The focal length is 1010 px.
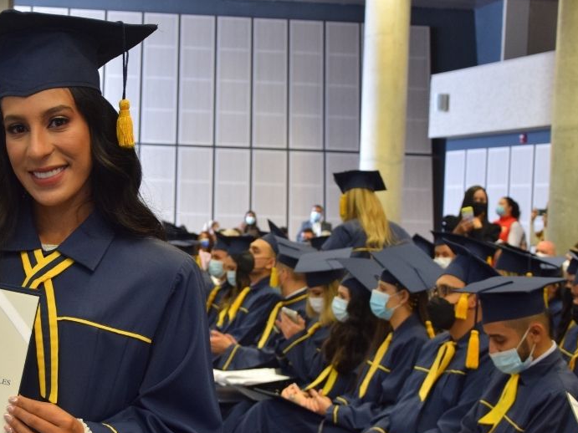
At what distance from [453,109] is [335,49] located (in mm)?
3540

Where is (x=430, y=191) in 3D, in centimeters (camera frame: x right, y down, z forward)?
(317, -57, 2290)

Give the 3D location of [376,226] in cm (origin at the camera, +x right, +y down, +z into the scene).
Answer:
(66, 8, 760)

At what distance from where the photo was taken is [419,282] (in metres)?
4.82

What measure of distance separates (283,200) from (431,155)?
352 cm

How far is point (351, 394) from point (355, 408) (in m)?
0.26

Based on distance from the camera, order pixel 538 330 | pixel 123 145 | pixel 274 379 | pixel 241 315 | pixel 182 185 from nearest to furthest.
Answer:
pixel 123 145
pixel 538 330
pixel 274 379
pixel 241 315
pixel 182 185

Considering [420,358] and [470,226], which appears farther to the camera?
[470,226]

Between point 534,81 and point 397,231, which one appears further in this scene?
point 534,81

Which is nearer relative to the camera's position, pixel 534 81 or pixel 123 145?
pixel 123 145

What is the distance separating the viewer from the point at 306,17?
22722 millimetres

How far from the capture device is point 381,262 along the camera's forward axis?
4.84 meters

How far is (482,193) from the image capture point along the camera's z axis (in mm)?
9617

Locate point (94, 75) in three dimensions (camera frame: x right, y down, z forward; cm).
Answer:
(-36, -26, 188)

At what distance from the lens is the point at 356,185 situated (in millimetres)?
7816

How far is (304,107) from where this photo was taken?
22600 mm

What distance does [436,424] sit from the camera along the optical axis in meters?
4.26

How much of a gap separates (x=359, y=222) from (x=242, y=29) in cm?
1541

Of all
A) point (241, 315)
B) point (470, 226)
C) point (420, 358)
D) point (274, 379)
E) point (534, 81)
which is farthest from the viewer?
point (534, 81)

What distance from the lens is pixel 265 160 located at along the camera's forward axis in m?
22.3

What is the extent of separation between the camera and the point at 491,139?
1966cm

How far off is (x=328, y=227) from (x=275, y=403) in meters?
10.3

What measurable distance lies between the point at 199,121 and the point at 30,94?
20.4 metres
